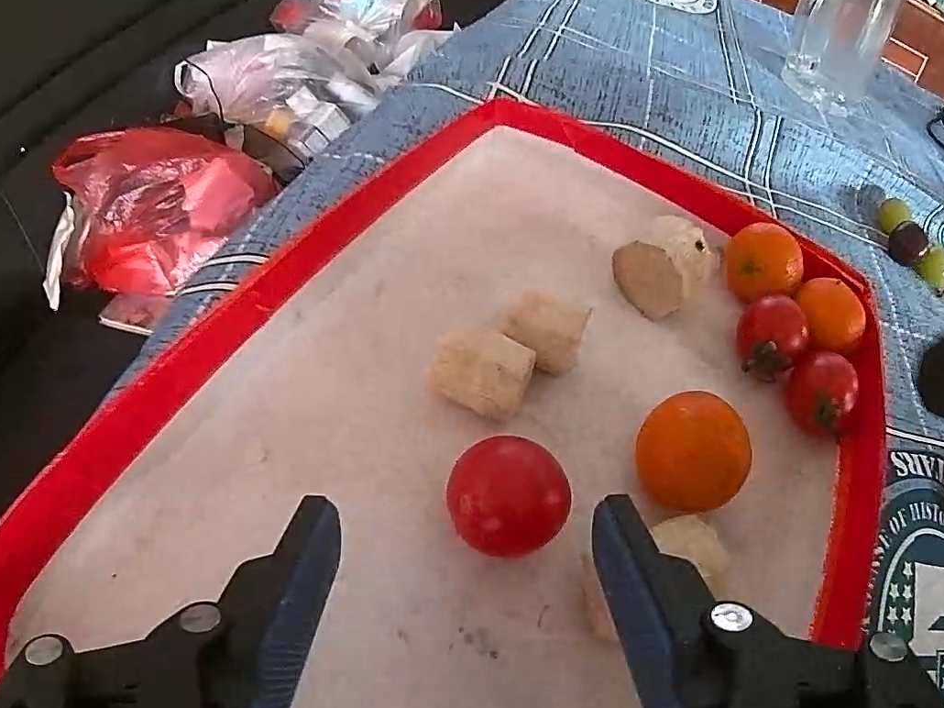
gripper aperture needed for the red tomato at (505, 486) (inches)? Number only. 1.2
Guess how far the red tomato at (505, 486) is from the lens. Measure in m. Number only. 0.136
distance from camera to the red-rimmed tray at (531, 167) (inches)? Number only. 9.8
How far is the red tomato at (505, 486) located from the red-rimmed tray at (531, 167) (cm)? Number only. 16.7
